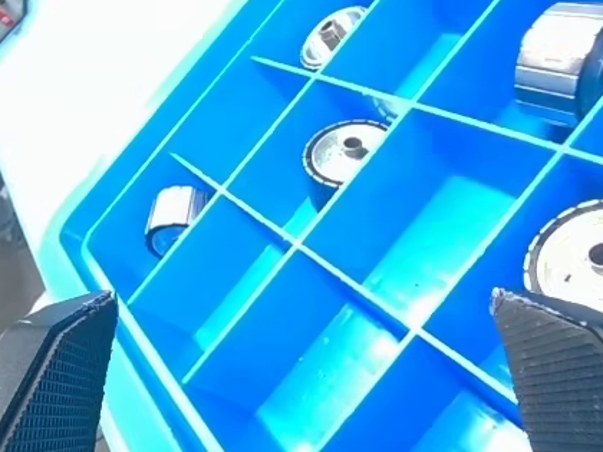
camera to point (554, 210) distance pls
I need it in cm.
15.1 cm
camera to point (148, 368) distance pls
I need it in cm.
16.6 cm
camera to point (95, 119) distance pls
I need it in cm.
40.1 cm
camera to point (438, 86) distance pls
I need it in cm.
18.2 cm
camera to point (442, 89) distance pls
I need it in cm.
18.3 cm
